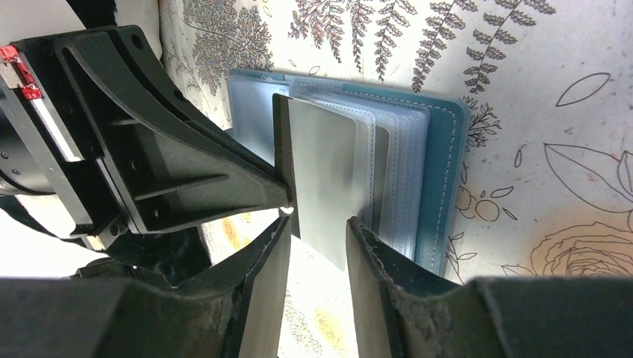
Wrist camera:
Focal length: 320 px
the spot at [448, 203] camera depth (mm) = 120
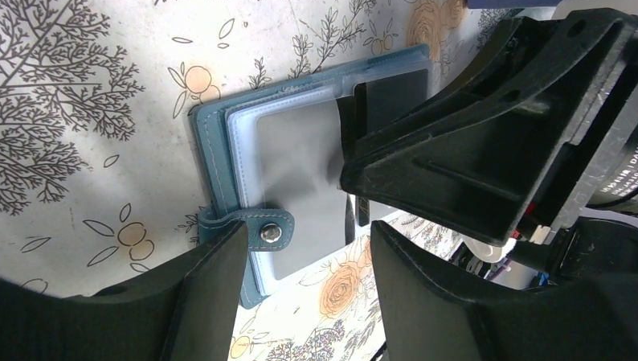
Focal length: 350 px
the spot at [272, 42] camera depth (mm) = 142
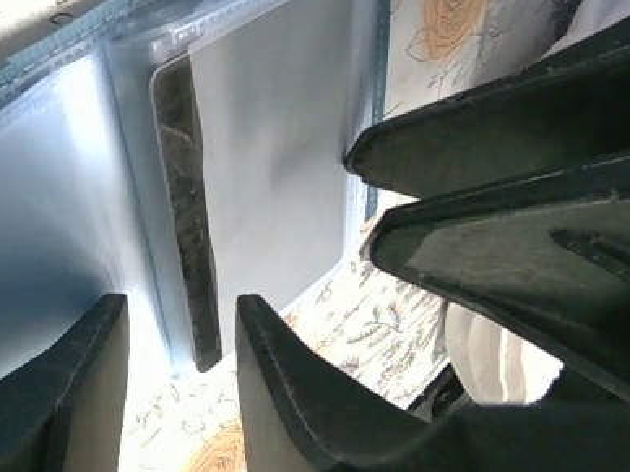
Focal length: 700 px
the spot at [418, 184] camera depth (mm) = 178
